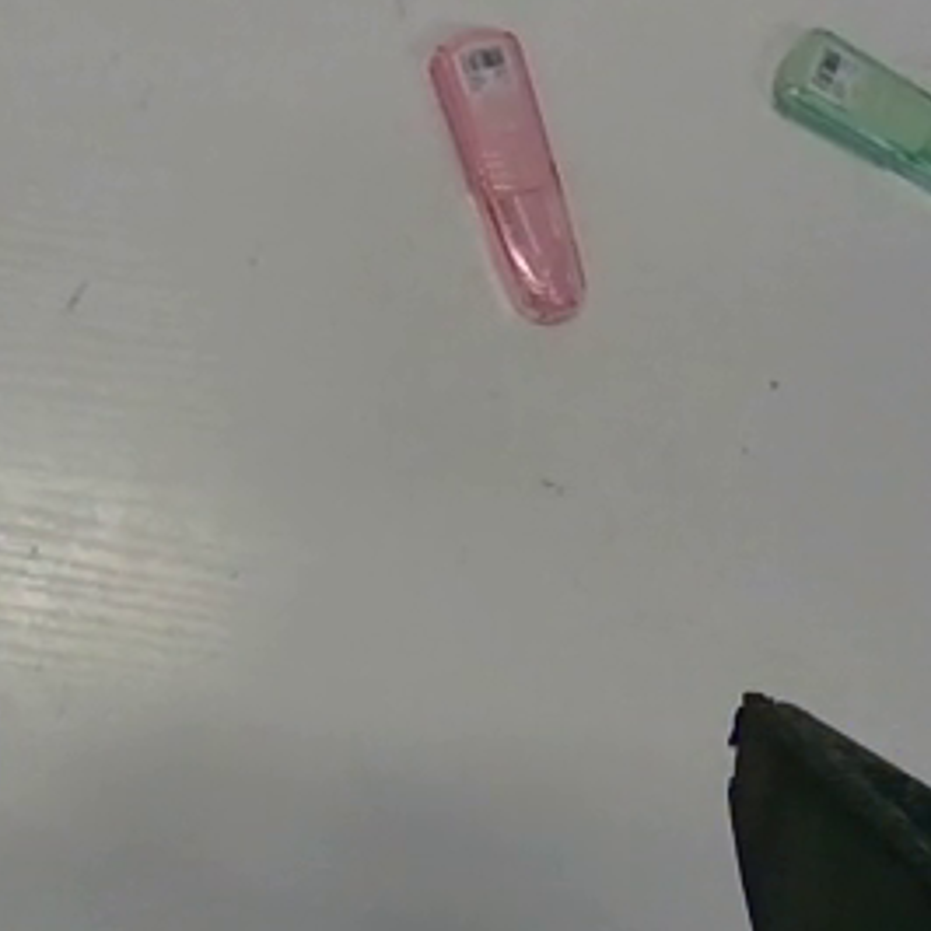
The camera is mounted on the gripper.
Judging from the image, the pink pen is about 8.5 centimetres long.
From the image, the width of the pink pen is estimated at 2.6 centimetres.
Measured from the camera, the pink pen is 39.1 centimetres away.
